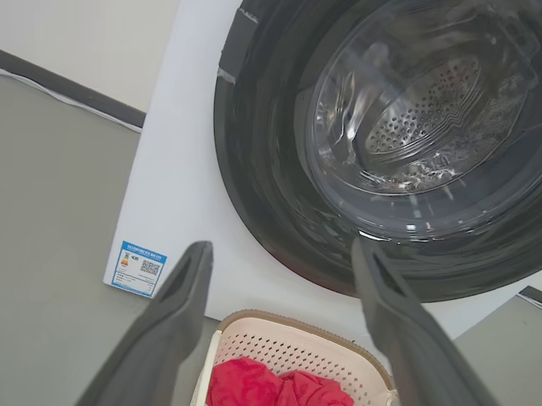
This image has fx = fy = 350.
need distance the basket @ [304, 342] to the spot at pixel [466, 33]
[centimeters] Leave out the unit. 47.3
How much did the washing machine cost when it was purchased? The photo cannot show that.
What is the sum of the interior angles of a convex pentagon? 540 degrees.
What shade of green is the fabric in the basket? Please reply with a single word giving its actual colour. Red.
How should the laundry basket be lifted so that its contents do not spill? Grip it firmly by its rim on opposite sides and keep it level.
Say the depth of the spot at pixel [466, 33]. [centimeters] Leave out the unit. 34.8
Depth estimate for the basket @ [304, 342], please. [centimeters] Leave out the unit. 55.4
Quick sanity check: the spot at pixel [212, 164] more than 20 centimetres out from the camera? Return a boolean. True
